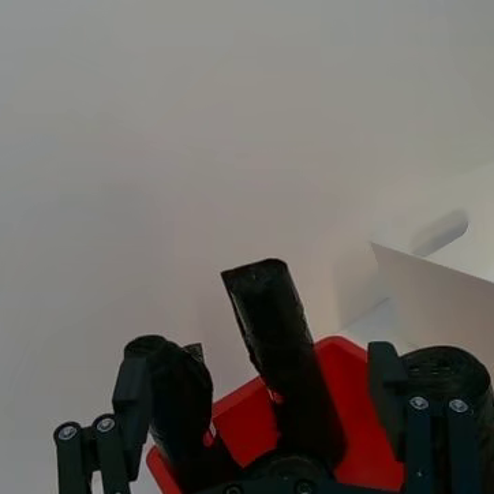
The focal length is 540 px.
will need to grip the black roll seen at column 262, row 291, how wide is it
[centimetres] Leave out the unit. 4.1
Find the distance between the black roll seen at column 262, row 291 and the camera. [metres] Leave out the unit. 0.361
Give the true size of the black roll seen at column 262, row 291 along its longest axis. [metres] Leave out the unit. 0.150
